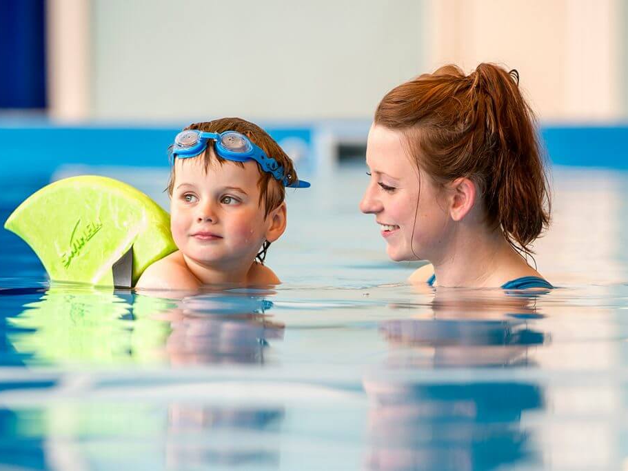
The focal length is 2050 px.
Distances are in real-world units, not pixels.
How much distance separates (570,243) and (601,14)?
1575 cm

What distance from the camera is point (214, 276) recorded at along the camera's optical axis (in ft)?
18.3

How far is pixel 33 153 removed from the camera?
21.9 m

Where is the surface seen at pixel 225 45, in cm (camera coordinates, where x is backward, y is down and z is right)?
(-2624, -242, -114)

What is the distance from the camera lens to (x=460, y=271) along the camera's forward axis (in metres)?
5.44

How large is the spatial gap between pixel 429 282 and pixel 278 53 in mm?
20583

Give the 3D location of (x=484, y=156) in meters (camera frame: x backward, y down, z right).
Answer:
(-5.09, -0.19, 0.42)

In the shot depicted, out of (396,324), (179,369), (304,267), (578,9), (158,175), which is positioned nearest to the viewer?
(179,369)

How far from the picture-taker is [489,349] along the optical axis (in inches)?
149

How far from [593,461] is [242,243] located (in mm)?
2897

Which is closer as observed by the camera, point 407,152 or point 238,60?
point 407,152

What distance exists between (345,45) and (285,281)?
66.0 feet

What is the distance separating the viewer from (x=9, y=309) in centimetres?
469

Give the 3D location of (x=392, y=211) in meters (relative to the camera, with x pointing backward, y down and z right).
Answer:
(-5.17, -0.06, 0.20)

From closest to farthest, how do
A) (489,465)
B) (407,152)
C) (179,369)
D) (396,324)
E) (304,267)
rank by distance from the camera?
1. (489,465)
2. (179,369)
3. (396,324)
4. (407,152)
5. (304,267)

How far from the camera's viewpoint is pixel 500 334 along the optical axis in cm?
411

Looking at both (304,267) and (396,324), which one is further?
(304,267)

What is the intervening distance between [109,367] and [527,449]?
102 cm

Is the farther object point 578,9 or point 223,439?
point 578,9

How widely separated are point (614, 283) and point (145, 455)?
12.2 feet

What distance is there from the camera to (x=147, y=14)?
26.0 metres

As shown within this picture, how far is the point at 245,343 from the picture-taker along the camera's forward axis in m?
3.86

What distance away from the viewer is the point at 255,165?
537 cm
